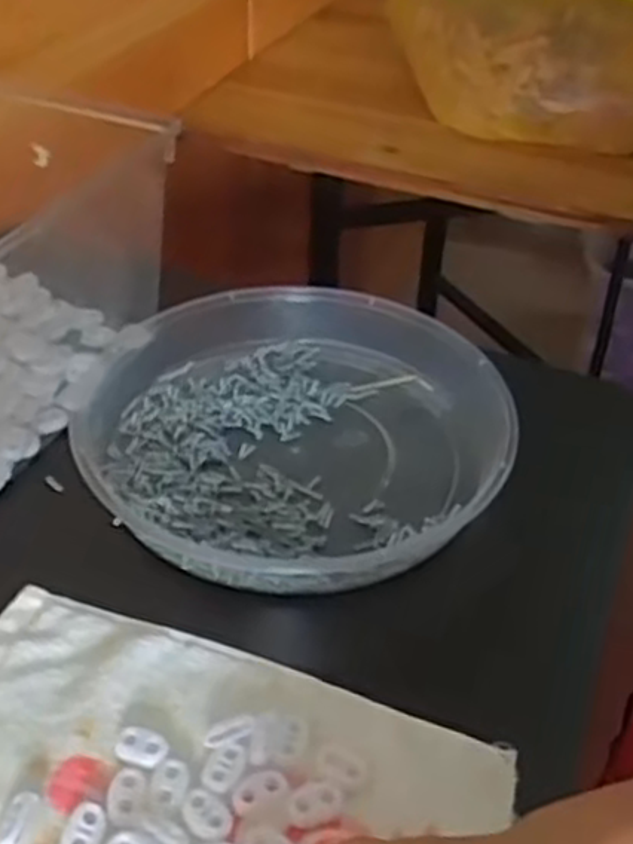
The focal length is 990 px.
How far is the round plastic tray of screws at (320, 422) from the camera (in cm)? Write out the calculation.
Endpoints: (70, 441), (519, 441)
Actual size ≈ 24.6 cm
Size in pixels = 519 - 70 = 449 px
Depth = focal length · actual size / size in pixels = 990 · 24.6 / 449 = 54.2 cm
